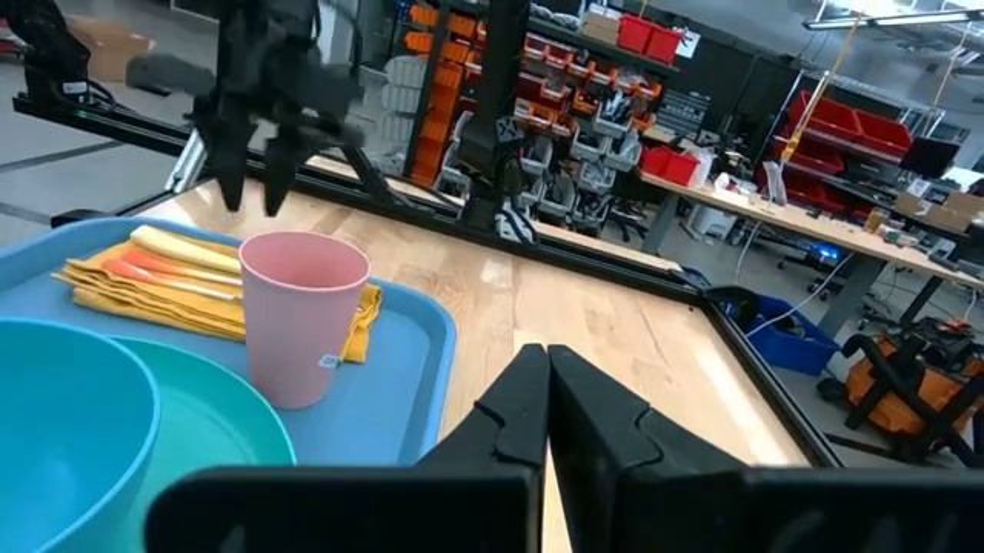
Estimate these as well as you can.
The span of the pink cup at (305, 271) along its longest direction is 4.8 inches.
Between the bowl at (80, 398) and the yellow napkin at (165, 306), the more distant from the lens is the yellow napkin.
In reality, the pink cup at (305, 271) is 2.5 inches wide.
